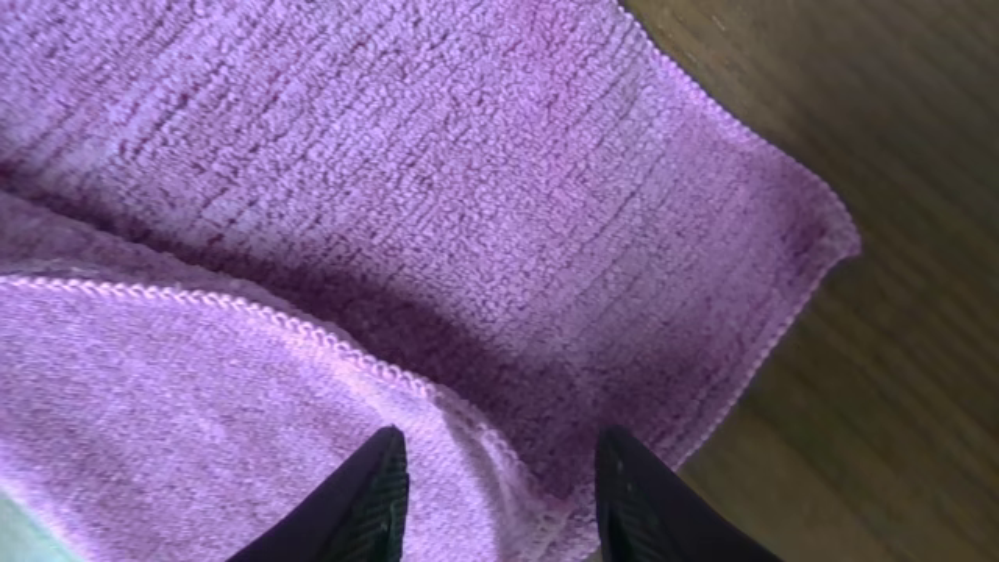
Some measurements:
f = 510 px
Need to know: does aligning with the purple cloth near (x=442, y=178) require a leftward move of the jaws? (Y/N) Y
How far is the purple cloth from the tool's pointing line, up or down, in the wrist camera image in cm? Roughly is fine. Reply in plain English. Offset is 4 centimeters up.
